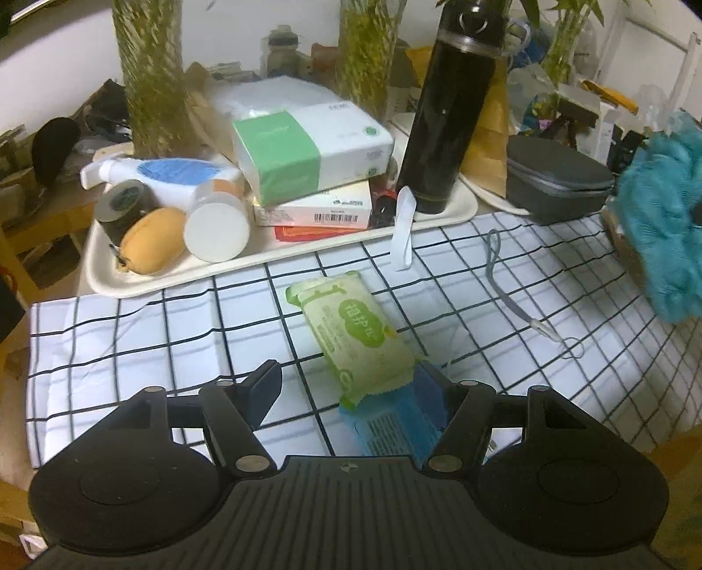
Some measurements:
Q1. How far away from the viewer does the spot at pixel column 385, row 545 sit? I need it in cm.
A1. 4.0 centimeters

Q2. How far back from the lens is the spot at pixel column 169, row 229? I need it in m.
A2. 0.238 meters

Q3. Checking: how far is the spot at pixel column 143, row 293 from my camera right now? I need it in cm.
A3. 23.1 centimeters

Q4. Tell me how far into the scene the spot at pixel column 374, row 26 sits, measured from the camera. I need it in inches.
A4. 11.2 inches

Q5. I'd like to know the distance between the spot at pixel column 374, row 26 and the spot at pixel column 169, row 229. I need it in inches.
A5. 12.4 inches

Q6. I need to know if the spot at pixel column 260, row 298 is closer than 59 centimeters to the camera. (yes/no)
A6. yes

